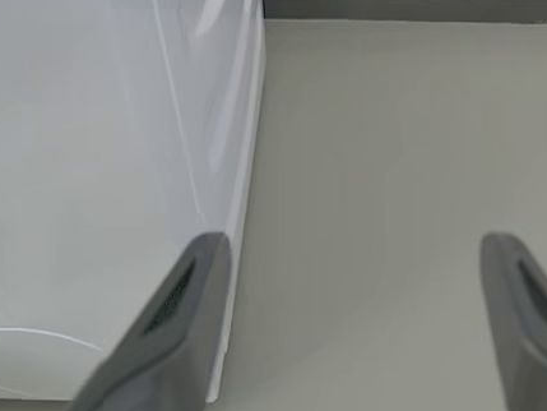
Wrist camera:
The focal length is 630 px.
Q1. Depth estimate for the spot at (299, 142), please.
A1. 74.5 cm

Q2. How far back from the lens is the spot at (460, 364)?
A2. 52.6 cm

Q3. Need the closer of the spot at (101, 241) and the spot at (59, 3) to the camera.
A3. the spot at (59, 3)

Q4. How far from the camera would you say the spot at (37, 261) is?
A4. 36.7 cm

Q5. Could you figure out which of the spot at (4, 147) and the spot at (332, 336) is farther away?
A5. the spot at (332, 336)

